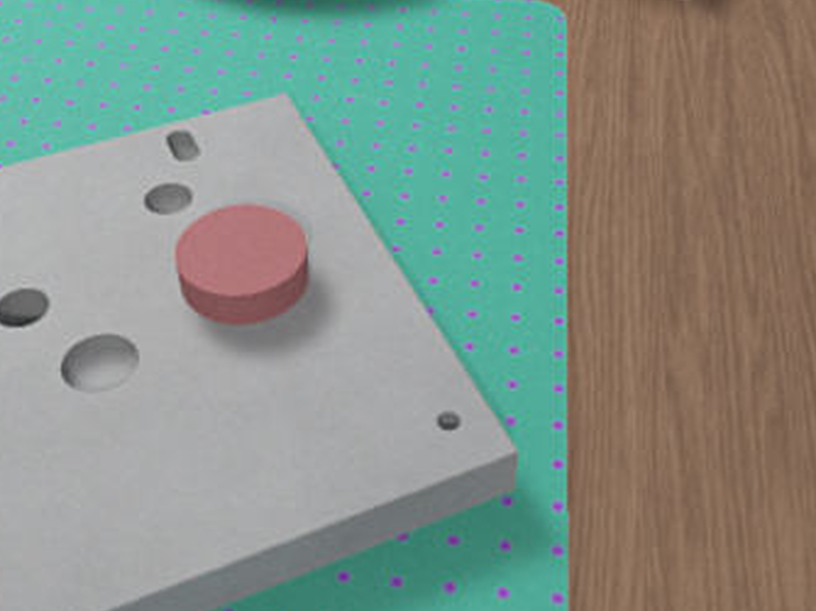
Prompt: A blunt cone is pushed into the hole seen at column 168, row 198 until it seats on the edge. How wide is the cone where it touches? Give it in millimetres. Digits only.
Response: 19

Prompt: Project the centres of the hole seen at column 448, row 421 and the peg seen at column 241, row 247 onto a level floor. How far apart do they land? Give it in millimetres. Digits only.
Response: 94

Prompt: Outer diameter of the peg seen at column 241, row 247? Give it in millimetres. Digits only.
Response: 46

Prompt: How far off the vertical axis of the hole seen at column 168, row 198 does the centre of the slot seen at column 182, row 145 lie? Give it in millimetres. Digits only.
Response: 32

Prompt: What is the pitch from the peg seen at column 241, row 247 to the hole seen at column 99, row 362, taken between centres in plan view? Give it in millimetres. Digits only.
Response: 59

